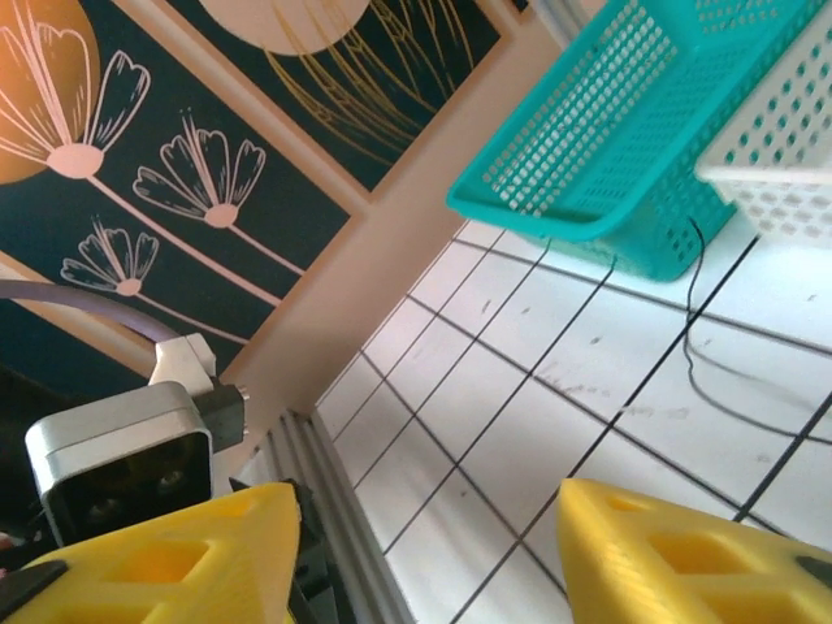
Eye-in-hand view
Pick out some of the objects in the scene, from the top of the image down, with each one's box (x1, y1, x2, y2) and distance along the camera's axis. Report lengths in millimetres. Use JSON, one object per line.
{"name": "teal plastic basket", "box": [447, 0, 826, 281], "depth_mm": 552}
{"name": "floral wall art", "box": [0, 0, 348, 367], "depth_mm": 624}
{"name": "floral wall art", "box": [166, 0, 499, 190], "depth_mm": 702}
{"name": "white plastic basket", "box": [697, 3, 832, 247], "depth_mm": 339}

